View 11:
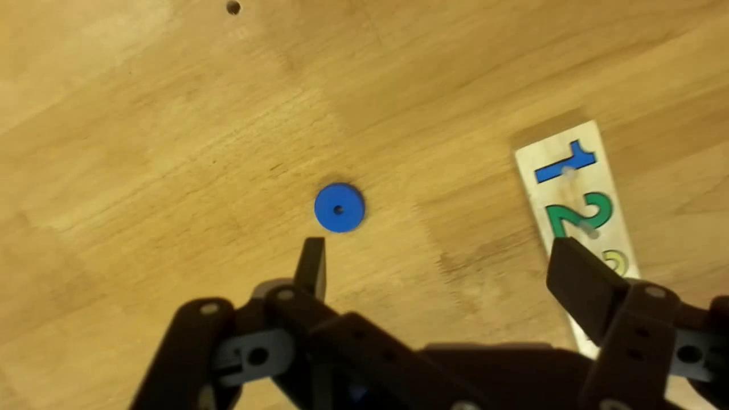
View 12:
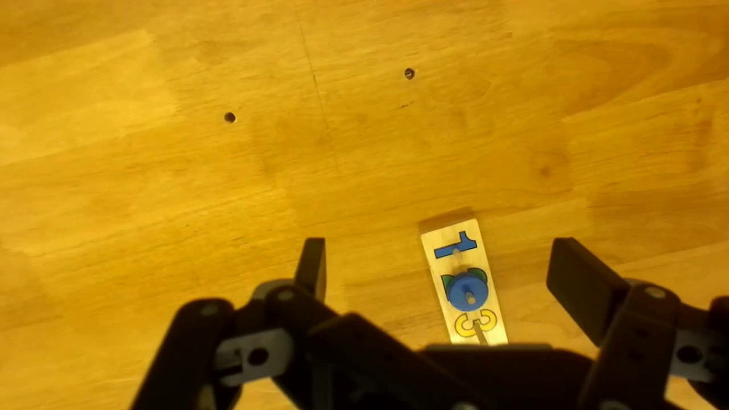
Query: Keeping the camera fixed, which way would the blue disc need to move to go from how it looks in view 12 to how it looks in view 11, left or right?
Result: left
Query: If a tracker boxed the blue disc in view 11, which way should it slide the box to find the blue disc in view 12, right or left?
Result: right
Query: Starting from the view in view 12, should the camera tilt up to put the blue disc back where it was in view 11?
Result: no
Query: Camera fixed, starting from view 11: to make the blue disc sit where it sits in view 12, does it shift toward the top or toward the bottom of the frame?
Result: toward the bottom
